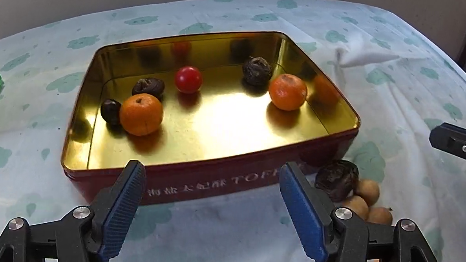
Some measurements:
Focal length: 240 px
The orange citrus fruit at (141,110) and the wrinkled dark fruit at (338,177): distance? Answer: 0.17m
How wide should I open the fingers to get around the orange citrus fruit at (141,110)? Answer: 0.04m
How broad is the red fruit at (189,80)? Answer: 0.03m
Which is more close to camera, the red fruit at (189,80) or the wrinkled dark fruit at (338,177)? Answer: The wrinkled dark fruit
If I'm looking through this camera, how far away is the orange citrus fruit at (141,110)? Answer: 0.21m
